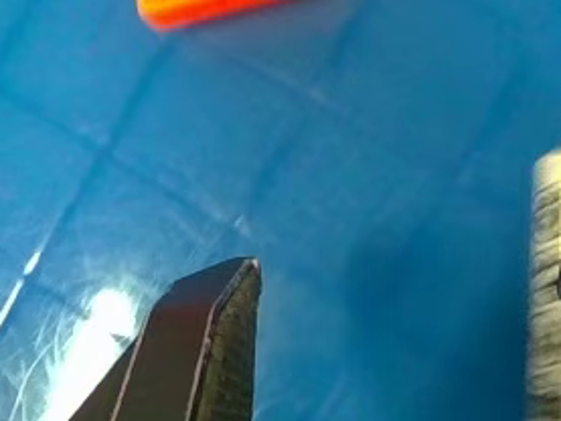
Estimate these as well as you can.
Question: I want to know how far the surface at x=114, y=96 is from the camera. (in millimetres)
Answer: The depth is 141 millimetres.

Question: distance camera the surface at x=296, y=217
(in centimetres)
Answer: The depth is 13.3 centimetres.

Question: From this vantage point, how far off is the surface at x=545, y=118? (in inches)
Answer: About 5.0 inches.

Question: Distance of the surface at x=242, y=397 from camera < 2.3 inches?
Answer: no

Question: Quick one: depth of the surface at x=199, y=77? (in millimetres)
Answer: Maybe 138 millimetres.

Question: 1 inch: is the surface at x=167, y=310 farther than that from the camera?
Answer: yes

